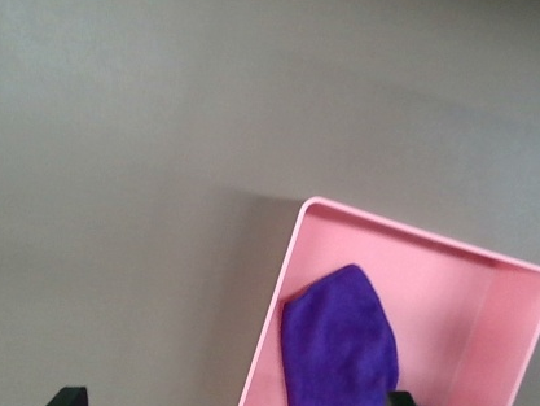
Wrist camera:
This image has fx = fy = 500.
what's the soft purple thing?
it looks like a piece of cloth.

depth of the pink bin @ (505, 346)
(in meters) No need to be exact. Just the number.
0.49

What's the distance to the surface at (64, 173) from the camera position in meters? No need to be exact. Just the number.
0.53

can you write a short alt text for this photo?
a purple cloth lies in a pink bin on a plain grey surface.

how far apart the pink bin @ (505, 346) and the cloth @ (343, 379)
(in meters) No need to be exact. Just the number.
0.17

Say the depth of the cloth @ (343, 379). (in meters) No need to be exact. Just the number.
0.54

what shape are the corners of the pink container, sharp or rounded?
rounded

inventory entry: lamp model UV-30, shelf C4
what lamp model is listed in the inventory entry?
UV-30

